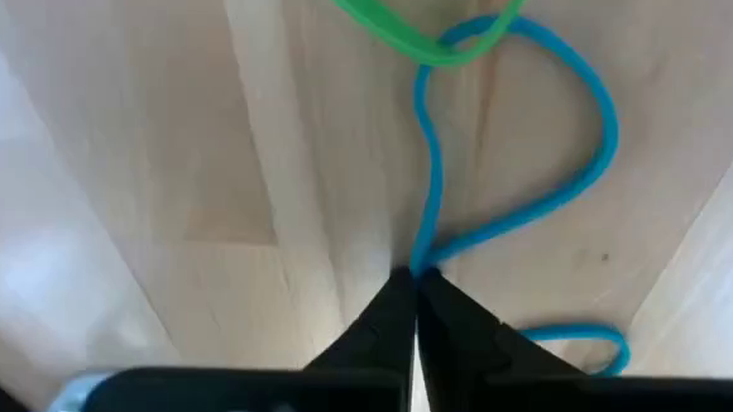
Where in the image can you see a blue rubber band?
(559, 176)

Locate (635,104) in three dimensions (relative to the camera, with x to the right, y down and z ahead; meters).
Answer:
(0.049, -0.019, 0.074)

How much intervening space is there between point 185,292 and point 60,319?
5.2cm

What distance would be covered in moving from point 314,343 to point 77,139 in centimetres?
8.3

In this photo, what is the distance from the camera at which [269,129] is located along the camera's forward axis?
0.085 m

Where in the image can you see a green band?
(407, 30)

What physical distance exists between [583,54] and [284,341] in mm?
111

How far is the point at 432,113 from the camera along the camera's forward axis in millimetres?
80

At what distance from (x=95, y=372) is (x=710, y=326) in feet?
0.666

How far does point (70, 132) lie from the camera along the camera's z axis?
0.091 metres

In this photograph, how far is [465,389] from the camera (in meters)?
0.067

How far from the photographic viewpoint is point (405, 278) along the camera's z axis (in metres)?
0.097

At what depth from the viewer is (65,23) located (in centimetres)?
7.7

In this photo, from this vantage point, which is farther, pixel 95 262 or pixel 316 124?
pixel 95 262

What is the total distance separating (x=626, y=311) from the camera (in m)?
0.105

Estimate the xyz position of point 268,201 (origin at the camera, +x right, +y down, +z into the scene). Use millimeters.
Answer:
(-23, -1, 96)

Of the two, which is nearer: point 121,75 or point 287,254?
point 121,75

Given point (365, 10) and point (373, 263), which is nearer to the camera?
point (365, 10)

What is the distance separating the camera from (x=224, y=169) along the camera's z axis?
0.093 metres
